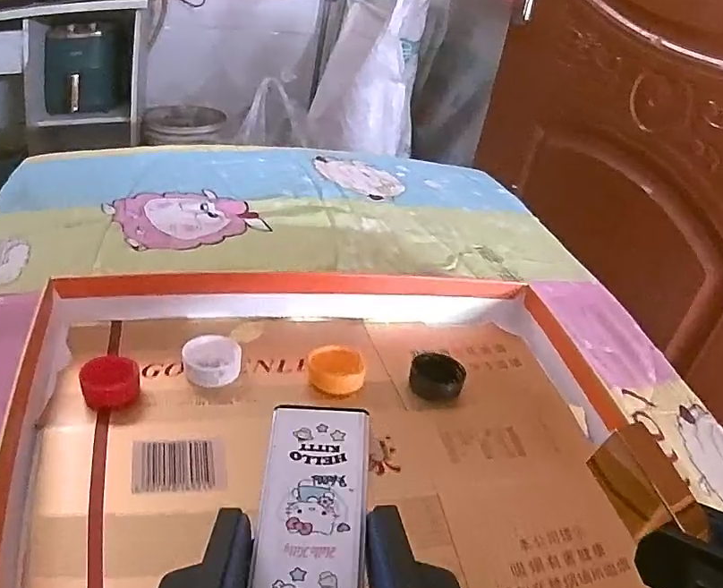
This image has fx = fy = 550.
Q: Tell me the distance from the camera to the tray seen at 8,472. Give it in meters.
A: 0.177
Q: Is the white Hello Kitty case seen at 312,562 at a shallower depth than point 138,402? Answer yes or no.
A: yes
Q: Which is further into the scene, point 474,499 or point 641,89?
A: point 641,89
